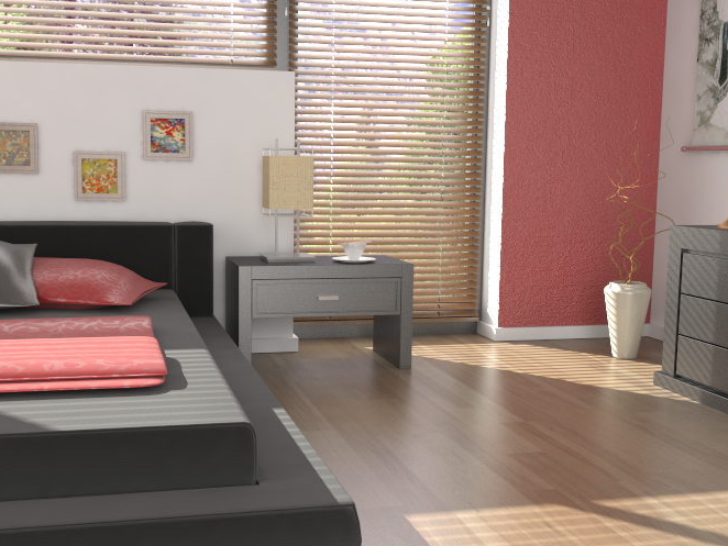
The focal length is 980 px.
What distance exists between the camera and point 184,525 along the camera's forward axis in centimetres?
171

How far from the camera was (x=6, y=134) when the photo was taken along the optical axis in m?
3.85

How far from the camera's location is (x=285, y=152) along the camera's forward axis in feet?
13.6

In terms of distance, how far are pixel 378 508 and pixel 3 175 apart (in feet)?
7.68

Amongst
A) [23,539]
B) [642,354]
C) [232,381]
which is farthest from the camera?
[642,354]

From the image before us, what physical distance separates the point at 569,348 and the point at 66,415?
9.68ft

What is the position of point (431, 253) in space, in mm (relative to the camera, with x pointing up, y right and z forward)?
(94, 323, 4683)

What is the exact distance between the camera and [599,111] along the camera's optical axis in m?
4.62

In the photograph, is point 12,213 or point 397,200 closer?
point 12,213

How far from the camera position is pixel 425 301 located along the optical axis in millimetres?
4677

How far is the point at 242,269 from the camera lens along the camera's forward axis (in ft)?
12.2

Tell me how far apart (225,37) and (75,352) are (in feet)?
7.72

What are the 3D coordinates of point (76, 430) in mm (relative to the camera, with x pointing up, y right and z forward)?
(-293, -536, 1800)

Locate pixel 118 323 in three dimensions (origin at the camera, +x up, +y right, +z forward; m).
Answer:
(-0.15, -0.71, 2.78)

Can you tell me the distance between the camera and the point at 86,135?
3930 mm

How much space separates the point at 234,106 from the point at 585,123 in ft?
5.46

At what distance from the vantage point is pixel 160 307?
338cm

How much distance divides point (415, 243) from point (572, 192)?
78 centimetres

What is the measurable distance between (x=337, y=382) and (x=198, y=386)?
1496 millimetres

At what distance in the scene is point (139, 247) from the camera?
151 inches

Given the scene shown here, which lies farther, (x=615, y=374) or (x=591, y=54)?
(x=591, y=54)

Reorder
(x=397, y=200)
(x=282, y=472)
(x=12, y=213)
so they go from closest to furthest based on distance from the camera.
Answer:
(x=282, y=472) < (x=12, y=213) < (x=397, y=200)

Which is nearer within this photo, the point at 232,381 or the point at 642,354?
the point at 232,381
